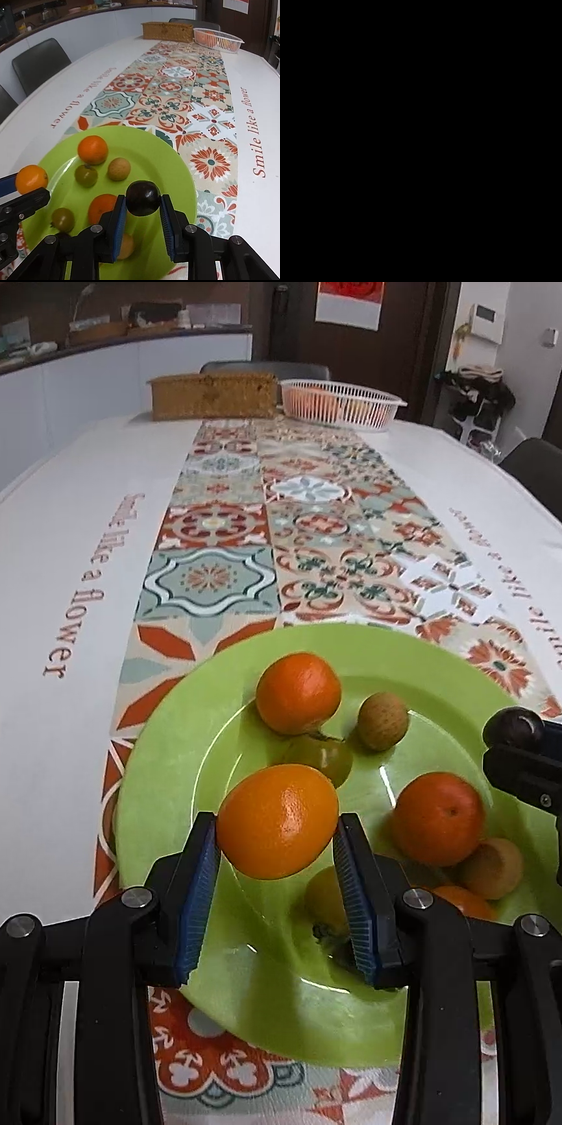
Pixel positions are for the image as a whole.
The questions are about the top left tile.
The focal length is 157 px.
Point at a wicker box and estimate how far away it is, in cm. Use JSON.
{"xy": [167, 31], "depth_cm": 59.5}
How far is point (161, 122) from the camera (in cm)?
25.7
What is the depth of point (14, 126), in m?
0.306
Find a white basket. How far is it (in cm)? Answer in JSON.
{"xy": [218, 40], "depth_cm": 51.6}
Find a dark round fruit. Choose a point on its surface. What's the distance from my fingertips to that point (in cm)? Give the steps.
Where the fingertips would meet: pixel (144, 199), depth ~ 12.9 cm
Dark round fruit: pixel (143, 197), depth ~ 11.2 cm
Forward = object depth - fingertip depth = 11.2 - 12.9 = -1.7 cm
Right of the fingertips ~ -0.1 cm
Down from the fingertips ~ -0.6 cm
Distance = sqrt(forward**2 + right**2 + down**2) = sqrt((-1.7)**2 + (-0.1)**2 + (-0.6)**2) = 1.8 cm
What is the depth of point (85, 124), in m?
0.270
